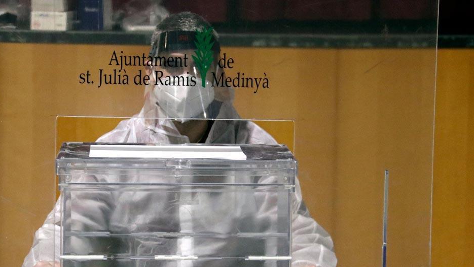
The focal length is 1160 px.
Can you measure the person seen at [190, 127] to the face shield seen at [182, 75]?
0.14 m
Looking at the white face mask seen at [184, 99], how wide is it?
0.14 m
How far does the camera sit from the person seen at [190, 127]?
2.79 m
